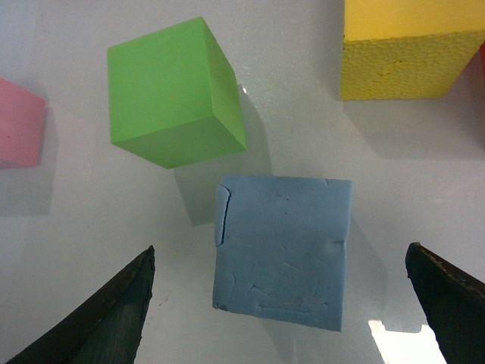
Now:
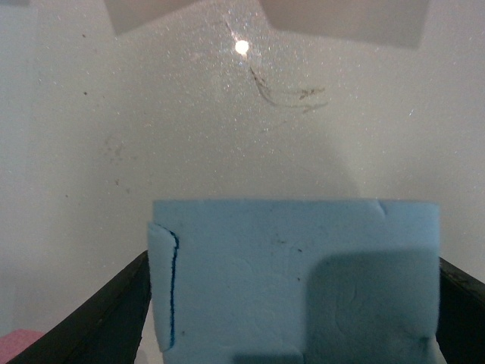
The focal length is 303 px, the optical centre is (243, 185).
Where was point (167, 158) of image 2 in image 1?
[70, 16]
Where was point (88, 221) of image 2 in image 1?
[34, 52]
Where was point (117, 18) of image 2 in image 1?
out of view
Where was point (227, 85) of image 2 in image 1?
out of view
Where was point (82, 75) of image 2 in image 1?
out of view
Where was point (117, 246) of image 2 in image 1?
[46, 59]
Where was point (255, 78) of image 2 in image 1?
out of view
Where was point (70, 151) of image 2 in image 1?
[28, 24]
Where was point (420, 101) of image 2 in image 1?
out of view
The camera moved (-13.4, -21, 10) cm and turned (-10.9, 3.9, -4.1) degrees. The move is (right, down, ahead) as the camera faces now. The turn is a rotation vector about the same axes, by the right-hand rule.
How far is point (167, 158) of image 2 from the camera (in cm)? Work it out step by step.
Match in image 1: (70, 16)
Lens distortion: small
With the camera's turn undone = (70, 16) rotated by (10.9, -3.9, 4.1) degrees = (30, -97)
Parallax in y = -97 - 158 = -255 px
Pixels from centre = -97 - 185 = -282 px
Depth = (focal length · move down - pixels from centre · move ahead) / parallax = (303 · (-21) - (-282) · 10) / (-255) = (-6363 - (-2820)) / (-255) = -3543 / (-255) = 13.9 cm
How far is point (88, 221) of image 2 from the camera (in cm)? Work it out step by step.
Match in image 1: (34, 52)
Lens distortion: small
With the camera's turn undone = (34, 52) rotated by (10.9, -3.9, 4.1) degrees = (-12, -53)
Parallax in y = -53 - 221 = -274 px
Pixels from centre = -53 - 185 = -238 px
Depth = (focal length · move down - pixels from centre · move ahead) / parallax = (303 · (-21) - (-238) · 10) / (-274) = (-6363 - (-2380)) / (-274) = -3983 / (-274) = 14.5 cm
